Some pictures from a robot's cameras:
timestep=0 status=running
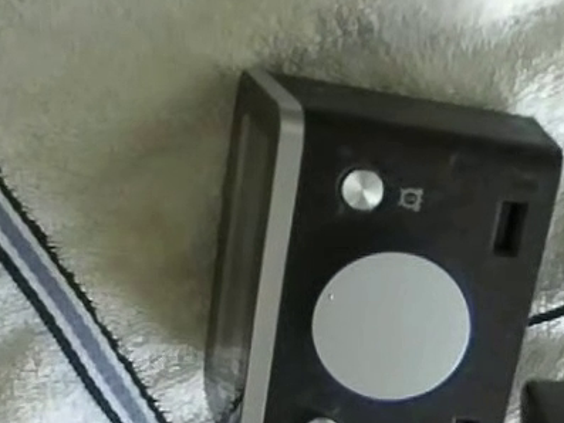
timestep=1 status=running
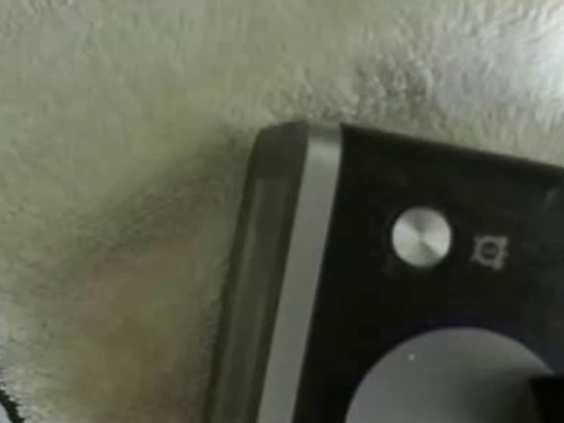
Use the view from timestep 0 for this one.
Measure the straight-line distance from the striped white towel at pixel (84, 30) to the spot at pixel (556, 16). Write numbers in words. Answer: thirteen centimetres
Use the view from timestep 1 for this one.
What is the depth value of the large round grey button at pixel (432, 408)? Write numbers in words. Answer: seventeen centimetres
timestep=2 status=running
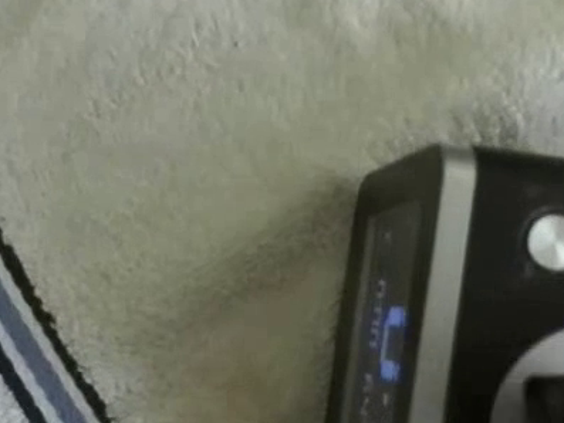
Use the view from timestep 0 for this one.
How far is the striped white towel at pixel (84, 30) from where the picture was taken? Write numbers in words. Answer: thirty centimetres
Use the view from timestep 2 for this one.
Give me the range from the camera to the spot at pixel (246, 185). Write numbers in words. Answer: twenty-four centimetres
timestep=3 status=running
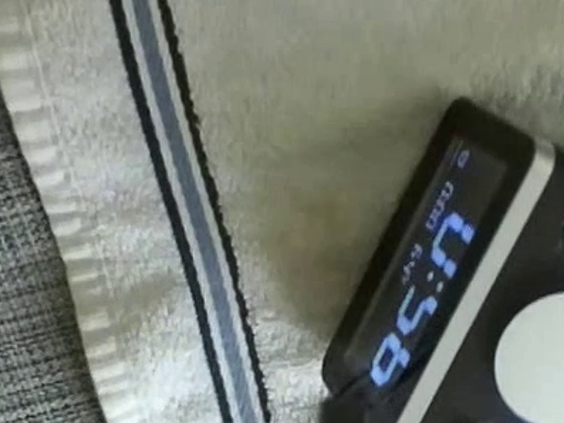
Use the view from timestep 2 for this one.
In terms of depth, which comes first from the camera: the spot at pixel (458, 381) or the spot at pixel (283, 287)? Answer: the spot at pixel (458, 381)
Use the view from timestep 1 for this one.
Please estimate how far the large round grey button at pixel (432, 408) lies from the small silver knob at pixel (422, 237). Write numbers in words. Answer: three centimetres
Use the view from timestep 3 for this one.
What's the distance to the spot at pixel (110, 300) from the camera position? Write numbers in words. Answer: thirty-three centimetres
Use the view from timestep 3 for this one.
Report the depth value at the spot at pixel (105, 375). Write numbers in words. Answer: thirty-three centimetres
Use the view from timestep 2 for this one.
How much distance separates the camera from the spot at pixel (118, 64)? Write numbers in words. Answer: twenty-five centimetres
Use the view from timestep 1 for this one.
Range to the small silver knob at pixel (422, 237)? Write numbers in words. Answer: seventeen centimetres
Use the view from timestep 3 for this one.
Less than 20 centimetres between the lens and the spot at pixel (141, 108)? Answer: no
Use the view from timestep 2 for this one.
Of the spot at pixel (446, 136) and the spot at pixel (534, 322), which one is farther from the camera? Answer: the spot at pixel (446, 136)
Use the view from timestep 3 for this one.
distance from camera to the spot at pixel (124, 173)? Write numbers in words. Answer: thirty-two centimetres
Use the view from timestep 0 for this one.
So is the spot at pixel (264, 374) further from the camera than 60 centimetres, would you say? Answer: no
